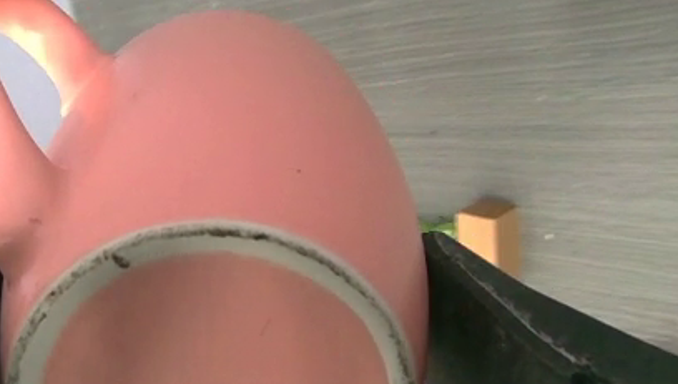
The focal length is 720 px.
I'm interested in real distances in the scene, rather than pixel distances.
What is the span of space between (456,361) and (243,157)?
47 mm

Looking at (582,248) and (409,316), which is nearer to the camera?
(409,316)

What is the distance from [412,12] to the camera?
43.0 cm

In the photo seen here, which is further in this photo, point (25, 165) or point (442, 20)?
point (442, 20)

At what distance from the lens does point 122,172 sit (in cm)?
9.8

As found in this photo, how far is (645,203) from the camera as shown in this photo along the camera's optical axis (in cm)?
37.5

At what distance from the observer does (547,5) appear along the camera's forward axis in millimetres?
375

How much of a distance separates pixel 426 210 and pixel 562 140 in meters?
0.11

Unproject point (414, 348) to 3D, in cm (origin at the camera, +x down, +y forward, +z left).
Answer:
(2.1, 10.3, -1.0)

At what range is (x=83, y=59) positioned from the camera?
14.0cm

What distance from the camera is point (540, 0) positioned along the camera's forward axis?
377 millimetres

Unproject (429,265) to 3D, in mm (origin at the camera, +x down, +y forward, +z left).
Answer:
(12, 128, -15)

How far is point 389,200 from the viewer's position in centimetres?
11.4

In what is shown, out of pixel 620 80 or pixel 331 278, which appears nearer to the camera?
pixel 331 278

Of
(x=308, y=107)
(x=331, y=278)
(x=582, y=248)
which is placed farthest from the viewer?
(x=582, y=248)

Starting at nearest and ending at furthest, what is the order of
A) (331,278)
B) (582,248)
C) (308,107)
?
1. (331,278)
2. (308,107)
3. (582,248)

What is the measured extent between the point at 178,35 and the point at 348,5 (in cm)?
34.7

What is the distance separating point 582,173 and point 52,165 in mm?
333

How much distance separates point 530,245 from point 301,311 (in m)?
0.35

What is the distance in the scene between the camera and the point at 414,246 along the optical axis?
4.74 inches

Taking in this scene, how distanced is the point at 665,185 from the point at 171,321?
0.32 m

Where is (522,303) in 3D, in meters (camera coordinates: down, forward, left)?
(0.015, 0.103, -0.024)

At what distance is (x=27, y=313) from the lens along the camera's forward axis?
92mm
